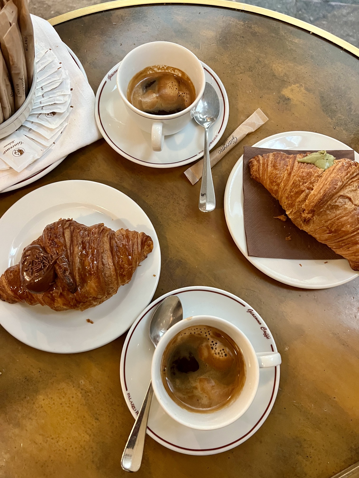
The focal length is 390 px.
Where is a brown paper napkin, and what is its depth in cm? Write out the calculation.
Location: (272, 227)
Opposite edges: (248, 146), (292, 258)
Apparent size = sqrt((292 - 248)^2 + (258 - 146)^2) = 120 px
Actual size ≈ 10.2 cm
Distance = focal length * actual size / apparent size = 390 * 10.2 / 120 = 33.1 cm
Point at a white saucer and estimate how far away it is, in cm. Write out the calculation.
Location: (142, 373)
Opposite edges: (190, 453), (207, 287)
Apparent size = sqrt((207 - 190)^2 + (453 - 287)^2) = 167 px
Actual size ≈ 12.3 cm
Distance = focal length * actual size / apparent size = 390 * 12.3 / 167 = 28.7 cm
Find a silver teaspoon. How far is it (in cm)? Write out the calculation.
Location: (139, 426)
Opposite edges: (128, 470), (171, 295)
Apparent size = sqrt((171 - 128)^2 + (470 - 295)^2) = 180 px
Actual size ≈ 12.7 cm
Distance = focal length * actual size / apparent size = 390 * 12.7 / 180 = 27.5 cm
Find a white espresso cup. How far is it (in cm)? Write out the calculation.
Location: (234, 404)
Opposite edges: (161, 405), (277, 352)
Apparent size = sqrt((277 - 161)^2 + (405 - 352)^2) = 128 px
Actual size ≈ 8.3 cm
Distance = focal length * actual size / apparent size = 390 * 8.3 / 128 = 25.3 cm
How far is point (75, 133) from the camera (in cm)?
32.8
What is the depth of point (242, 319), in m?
0.29
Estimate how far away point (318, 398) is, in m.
0.31
